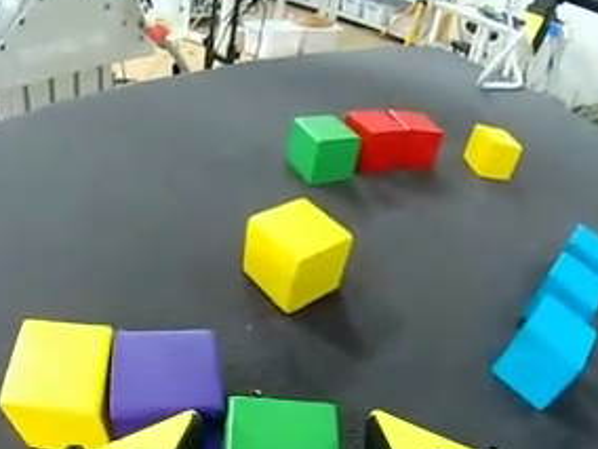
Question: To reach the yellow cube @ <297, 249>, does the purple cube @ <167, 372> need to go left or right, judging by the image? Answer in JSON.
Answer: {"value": "right"}

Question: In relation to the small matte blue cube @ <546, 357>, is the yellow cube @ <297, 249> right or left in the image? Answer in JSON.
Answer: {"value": "left"}

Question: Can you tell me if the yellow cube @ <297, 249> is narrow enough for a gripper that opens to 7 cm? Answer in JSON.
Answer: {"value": true}

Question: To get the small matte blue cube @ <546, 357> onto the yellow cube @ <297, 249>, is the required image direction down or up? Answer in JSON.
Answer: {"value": "up"}

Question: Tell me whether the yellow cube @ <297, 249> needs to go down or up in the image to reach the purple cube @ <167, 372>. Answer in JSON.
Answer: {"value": "down"}

